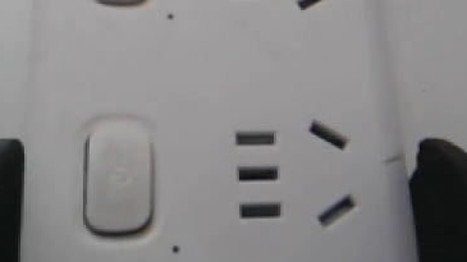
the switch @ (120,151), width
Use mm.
Around 11 mm.
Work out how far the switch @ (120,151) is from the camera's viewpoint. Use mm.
Around 108 mm.
